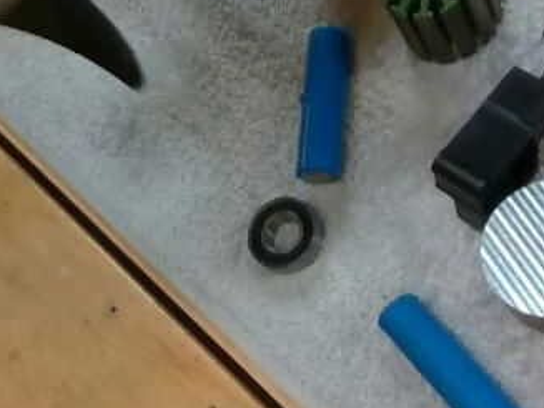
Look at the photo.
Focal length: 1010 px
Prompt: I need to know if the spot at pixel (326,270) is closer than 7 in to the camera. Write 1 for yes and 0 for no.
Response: 0

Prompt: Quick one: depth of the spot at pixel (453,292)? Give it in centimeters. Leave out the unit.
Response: 39

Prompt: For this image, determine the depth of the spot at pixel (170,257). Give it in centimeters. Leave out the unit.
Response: 44

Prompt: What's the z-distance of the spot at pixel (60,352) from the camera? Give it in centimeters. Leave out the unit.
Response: 45

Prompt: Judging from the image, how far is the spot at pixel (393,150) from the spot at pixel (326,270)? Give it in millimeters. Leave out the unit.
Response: 56

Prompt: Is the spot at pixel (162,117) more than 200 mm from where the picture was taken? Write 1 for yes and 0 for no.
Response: 1

